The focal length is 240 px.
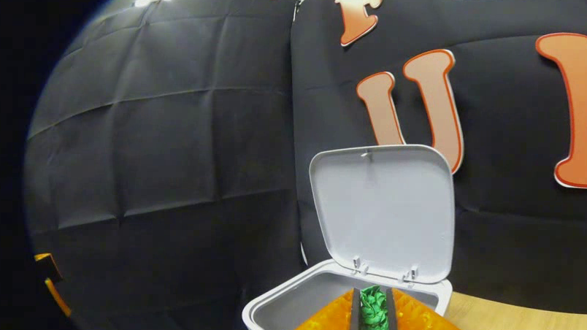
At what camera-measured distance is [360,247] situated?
307 millimetres

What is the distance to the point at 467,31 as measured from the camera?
0.30m

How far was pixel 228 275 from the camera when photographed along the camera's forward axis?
74.4 cm

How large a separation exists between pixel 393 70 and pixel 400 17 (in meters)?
0.18

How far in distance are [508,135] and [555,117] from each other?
0.11 m

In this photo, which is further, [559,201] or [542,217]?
[542,217]

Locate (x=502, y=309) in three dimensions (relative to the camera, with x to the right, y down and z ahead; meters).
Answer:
(0.468, 0.393, 0.277)

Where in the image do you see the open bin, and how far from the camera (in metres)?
(275, 307), 0.262 metres

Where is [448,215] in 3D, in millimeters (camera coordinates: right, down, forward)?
(166, 60, 207)

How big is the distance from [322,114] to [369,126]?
0.22 metres

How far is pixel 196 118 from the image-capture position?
29.38 inches

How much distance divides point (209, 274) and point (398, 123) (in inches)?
31.93

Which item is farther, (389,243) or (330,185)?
(330,185)

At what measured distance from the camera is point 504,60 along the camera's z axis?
0.830 feet

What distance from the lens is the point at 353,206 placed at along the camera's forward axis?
0.30m

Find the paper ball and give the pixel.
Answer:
(374,312)

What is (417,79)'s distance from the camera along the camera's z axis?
420 millimetres

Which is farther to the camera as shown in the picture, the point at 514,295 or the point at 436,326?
the point at 514,295

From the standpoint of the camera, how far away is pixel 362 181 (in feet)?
0.92
